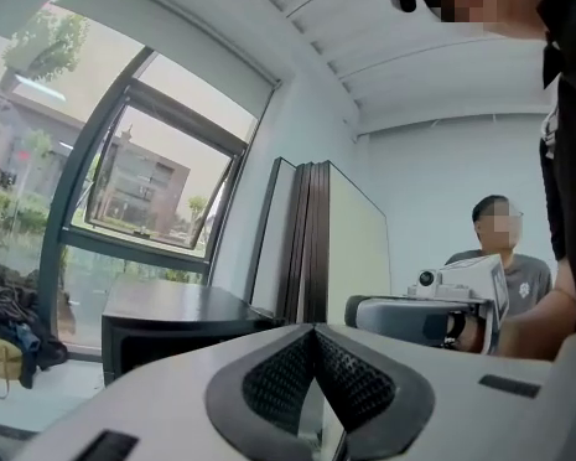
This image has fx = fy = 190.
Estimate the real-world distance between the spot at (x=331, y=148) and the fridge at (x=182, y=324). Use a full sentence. The direct distance between the spot at (x=331, y=148) and the fridge at (x=182, y=324) works out to 1.60m.
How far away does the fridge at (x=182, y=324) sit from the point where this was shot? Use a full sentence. The estimated depth of the fridge at (x=182, y=324) from the camera is 0.31m.
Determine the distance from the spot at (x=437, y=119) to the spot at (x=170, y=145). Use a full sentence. The real-world distance between the spot at (x=437, y=119) and the spot at (x=170, y=145) is approximately 2.18m.
